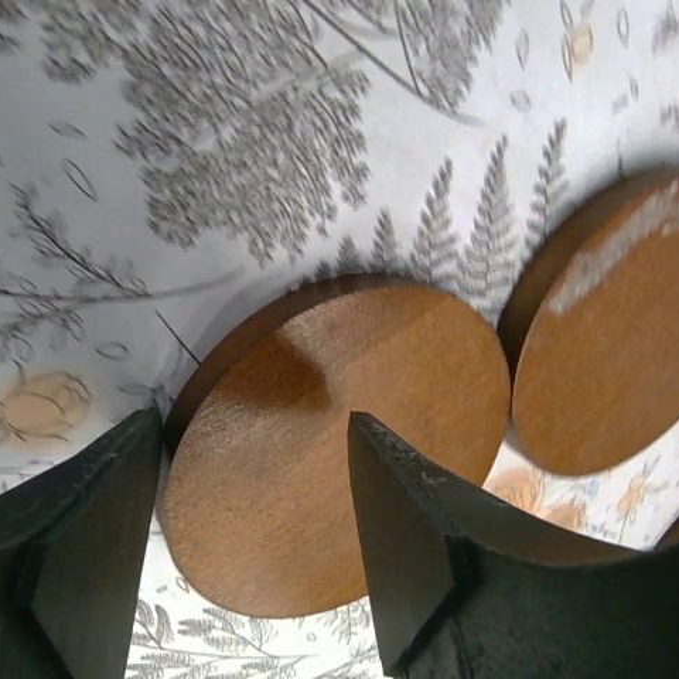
Q: Estimate how far the tan coaster at (371, 345) sits to the left or right of the gripper tips.
A: Estimate: 0.03 meters right.
